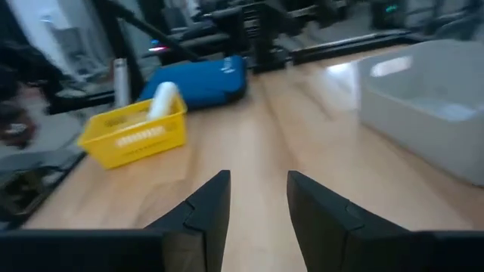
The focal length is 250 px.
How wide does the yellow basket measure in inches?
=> 5.7
